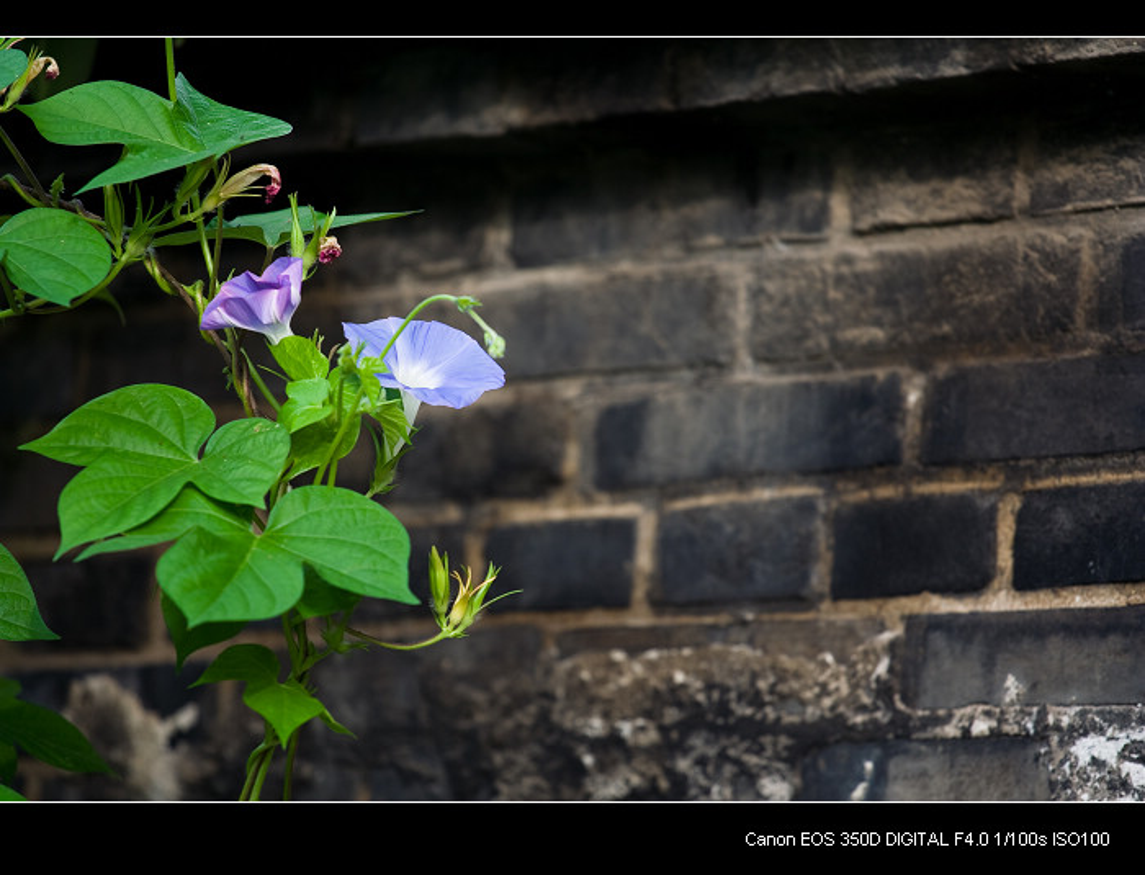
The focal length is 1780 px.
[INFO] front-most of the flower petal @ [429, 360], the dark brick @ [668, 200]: flower petal
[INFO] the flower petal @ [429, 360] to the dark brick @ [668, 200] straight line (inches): 19.9
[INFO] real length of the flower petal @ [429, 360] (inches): 2.7
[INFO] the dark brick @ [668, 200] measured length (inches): 8.5
